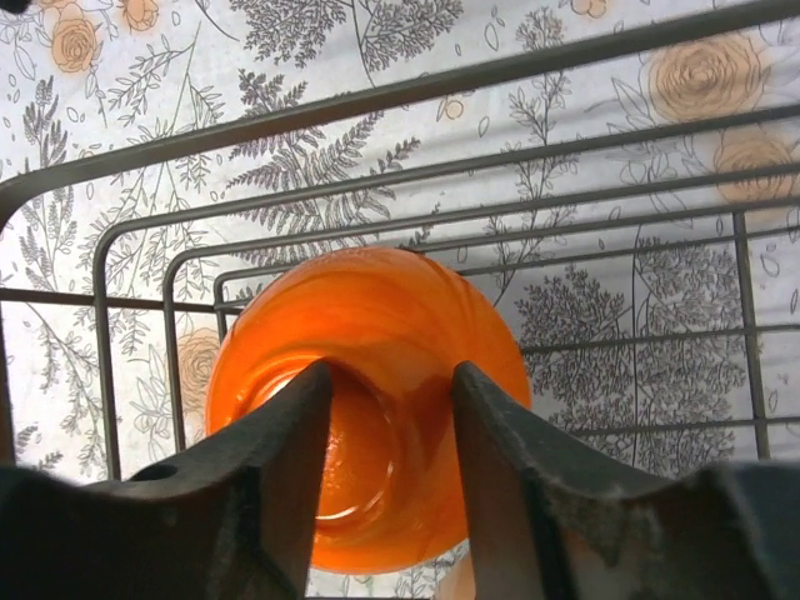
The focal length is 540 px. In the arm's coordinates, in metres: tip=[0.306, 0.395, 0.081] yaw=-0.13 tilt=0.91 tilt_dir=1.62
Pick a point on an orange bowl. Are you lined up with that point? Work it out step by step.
Orange bowl: pixel (371, 311)
Going straight down, the gripper lands at: (390, 372)
Error right in the image ~ -0.004 m
Error up in the image ~ 0.017 m
Image right, in the arm's axes = (cos(yaw), sin(yaw)) = (cos(-0.13), sin(-0.13)) = (0.992, -0.130)
Image up, in the arm's axes = (-sin(yaw), cos(yaw)) = (0.130, 0.992)
Move = error right * image right + error up * image up = -0.004 * (0.992, -0.130) + 0.017 * (0.130, 0.992) = (-0.002, 0.017) m
Target = tip + move = (0.306, 0.395) + (-0.002, 0.017) = (0.304, 0.412) m
Length of the move = sqrt((-0.002)**2 + 0.017**2) = 0.017 m
Lined up (within 0.02 m)? 0.017 < 0.02, so yes
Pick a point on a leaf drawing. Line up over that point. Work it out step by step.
Leaf drawing: pixel (309, 159)
Going straight down, the gripper lands at: (390, 372)
Error right in the image ~ -0.054 m
Error up in the image ~ 0.085 m
Image right, in the arm's axes = (cos(yaw), sin(yaw)) = (cos(-0.13), sin(-0.13)) = (0.992, -0.130)
Image up, in the arm's axes = (-sin(yaw), cos(yaw)) = (0.130, 0.992)
Move = error right * image right + error up * image up = -0.054 * (0.992, -0.130) + 0.085 * (0.130, 0.992) = (-0.043, 0.091) m
Target = tip + move = (0.306, 0.395) + (-0.043, 0.091) = (0.263, 0.486) m
Length of the move = sqrt((-0.043)**2 + 0.091**2) = 0.101 m
Lined up to begin with (within 0.02 m)? 0.101 >= 0.02, so no
